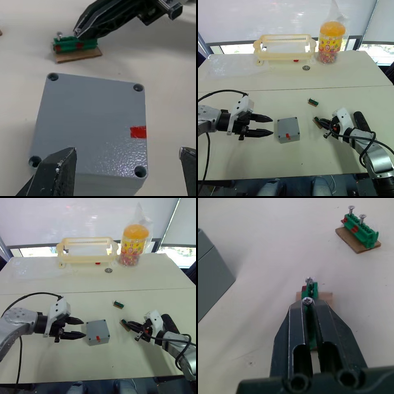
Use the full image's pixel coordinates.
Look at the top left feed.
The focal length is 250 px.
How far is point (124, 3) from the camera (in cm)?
23.4
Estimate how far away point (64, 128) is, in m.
0.159
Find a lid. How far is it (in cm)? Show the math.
Position in the image: (86, 114)
Endpoints: (37, 120), (146, 134)
Span in pixels = √((146 - 37)² + (134 - 120)²) = 110 px
Real span ≈ 7.1 cm
Distance = focal length · real span / span in pixels = 250 · 7.1 / 110 = 16.1 cm
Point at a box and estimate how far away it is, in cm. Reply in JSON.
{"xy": [92, 133], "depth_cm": 16.0}
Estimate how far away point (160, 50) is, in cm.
29.5
